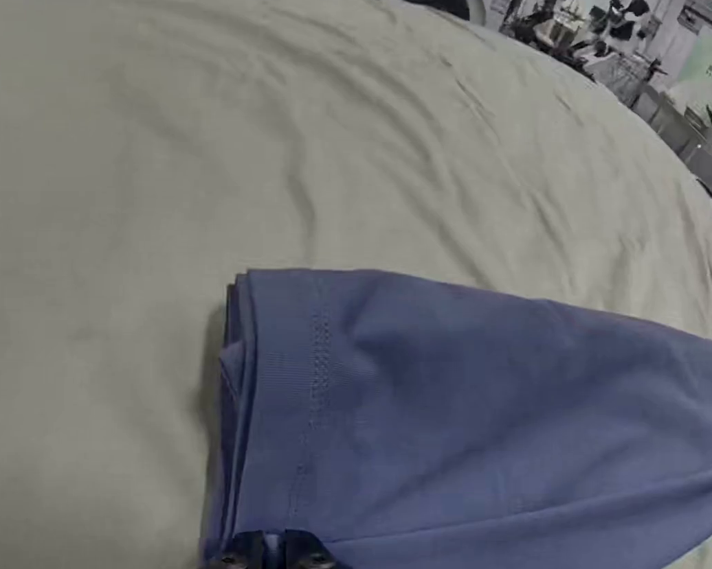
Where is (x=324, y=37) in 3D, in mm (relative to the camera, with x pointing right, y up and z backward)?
(-18, 255, -358)

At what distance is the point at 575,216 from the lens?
0.953 ft

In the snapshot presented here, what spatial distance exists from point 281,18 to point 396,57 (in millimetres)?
133

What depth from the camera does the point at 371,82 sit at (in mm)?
303

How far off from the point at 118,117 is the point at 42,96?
0.073 meters

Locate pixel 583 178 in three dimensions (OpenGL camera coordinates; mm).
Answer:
(225, 111, -347)

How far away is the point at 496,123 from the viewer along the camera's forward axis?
34.3 centimetres

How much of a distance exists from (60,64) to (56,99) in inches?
2.63

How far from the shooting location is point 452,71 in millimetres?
409

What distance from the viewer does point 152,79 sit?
0.222 metres

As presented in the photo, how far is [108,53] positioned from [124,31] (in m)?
0.061

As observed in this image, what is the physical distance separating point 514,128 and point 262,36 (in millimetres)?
245

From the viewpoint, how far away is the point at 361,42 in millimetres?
380

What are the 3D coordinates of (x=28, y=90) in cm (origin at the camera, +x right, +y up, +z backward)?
(-21.1, 15.2, -18.8)

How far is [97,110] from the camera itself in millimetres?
189

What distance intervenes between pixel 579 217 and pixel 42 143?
14.58 inches

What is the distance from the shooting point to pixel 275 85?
254 millimetres

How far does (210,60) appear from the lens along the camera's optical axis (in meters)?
0.258
